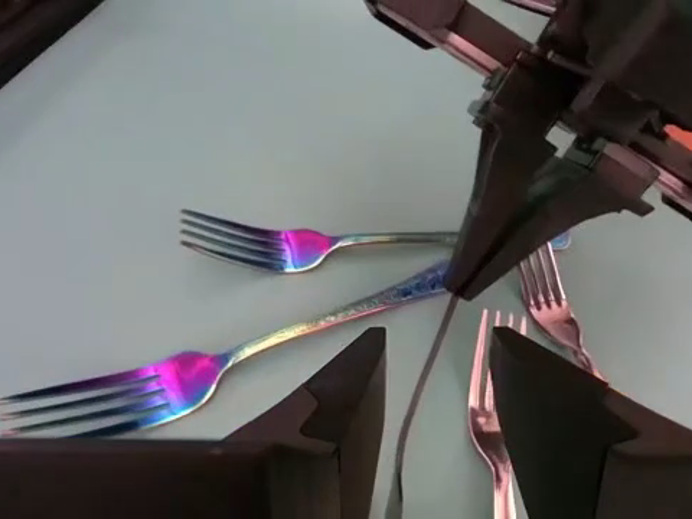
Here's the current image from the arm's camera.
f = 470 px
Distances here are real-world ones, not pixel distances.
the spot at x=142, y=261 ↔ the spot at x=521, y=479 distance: 19 centimetres
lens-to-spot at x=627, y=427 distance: 6 centimetres
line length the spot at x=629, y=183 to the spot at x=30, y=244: 24 centimetres
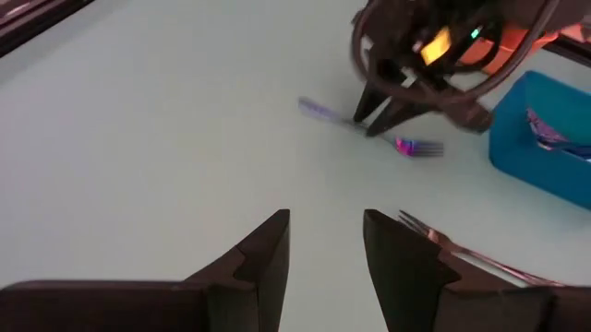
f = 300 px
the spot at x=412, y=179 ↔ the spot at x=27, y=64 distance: 42 centimetres
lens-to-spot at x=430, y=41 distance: 24 centimetres
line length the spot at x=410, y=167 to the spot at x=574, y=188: 20 centimetres
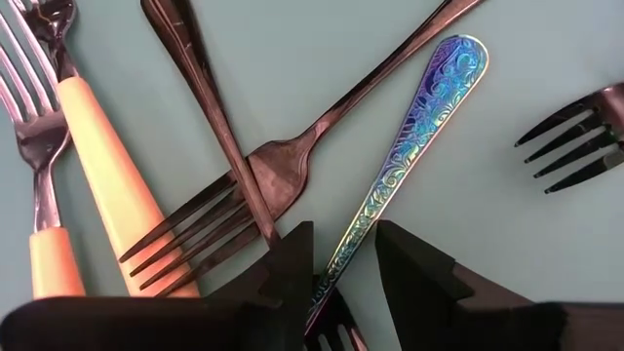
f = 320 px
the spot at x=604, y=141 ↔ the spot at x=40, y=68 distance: 21 centimetres
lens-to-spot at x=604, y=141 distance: 11 centimetres
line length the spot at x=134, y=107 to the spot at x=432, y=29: 12 centimetres
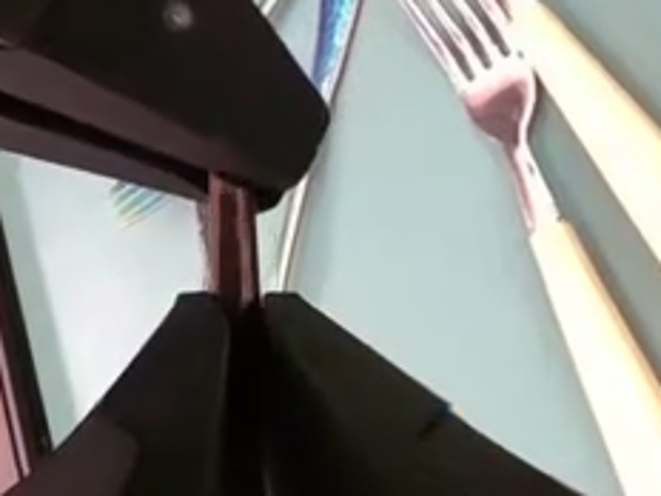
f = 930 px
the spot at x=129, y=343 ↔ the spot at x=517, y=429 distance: 19 centimetres
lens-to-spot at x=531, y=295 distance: 26 centimetres
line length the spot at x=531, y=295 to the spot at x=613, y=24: 7 centimetres
